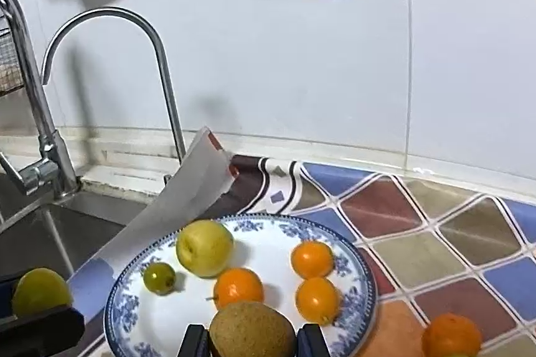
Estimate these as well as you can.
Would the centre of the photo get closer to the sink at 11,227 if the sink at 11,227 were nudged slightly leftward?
no
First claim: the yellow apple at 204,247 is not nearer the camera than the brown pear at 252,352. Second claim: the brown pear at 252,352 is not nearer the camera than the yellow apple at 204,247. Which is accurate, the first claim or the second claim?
the first claim
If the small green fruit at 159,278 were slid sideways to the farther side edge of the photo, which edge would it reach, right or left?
right
